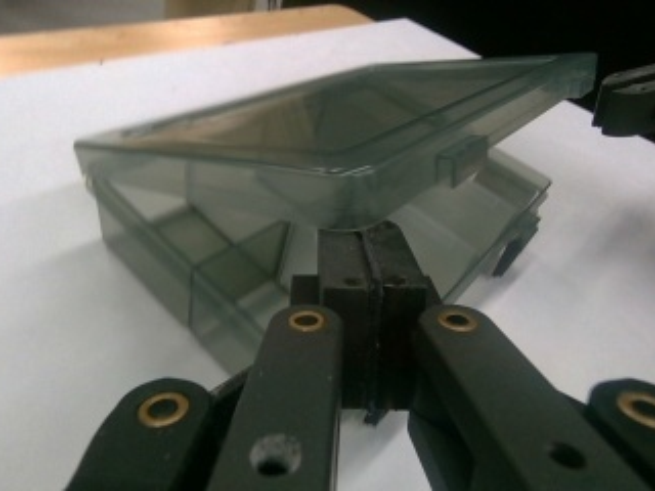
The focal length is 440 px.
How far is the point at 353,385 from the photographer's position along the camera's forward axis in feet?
0.269

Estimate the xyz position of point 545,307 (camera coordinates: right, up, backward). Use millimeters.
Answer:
(114, -33, -237)

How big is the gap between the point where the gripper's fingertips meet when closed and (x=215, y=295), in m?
0.049

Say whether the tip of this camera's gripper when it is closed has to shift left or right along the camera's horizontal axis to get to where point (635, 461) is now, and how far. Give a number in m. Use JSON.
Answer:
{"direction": "right", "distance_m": 0.031}

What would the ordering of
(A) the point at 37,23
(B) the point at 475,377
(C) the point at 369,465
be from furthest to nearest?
(A) the point at 37,23
(C) the point at 369,465
(B) the point at 475,377

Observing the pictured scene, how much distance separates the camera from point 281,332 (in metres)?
0.070

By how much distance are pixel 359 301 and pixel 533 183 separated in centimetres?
20.1

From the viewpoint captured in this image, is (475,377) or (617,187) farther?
(617,187)

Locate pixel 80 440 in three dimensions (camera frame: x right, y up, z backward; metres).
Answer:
(-0.079, -0.063, -0.137)

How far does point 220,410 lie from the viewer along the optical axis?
62mm

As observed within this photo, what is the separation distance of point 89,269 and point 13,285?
2.8 cm

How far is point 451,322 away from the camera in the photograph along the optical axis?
7.6cm

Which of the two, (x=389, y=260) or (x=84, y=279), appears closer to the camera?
(x=389, y=260)

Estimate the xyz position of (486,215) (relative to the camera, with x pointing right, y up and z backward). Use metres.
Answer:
(0.076, 0.014, -0.216)

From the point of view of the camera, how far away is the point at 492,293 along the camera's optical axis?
0.234 metres

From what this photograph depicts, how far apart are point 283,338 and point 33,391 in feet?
0.403

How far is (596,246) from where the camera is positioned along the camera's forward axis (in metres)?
0.290

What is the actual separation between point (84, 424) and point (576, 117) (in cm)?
48.1

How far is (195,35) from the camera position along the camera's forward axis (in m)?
0.422

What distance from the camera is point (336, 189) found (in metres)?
0.099

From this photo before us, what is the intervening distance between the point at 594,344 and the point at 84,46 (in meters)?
0.419

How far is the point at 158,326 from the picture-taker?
0.172 m

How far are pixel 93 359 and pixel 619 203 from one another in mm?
361

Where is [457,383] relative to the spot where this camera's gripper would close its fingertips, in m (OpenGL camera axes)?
(0.012, -0.012, 0.052)

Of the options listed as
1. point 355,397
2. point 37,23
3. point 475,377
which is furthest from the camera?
point 37,23

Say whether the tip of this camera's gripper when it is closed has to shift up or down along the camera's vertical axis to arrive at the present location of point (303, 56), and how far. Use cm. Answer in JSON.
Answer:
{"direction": "up", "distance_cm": 17.6}

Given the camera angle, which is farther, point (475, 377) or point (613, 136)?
point (613, 136)
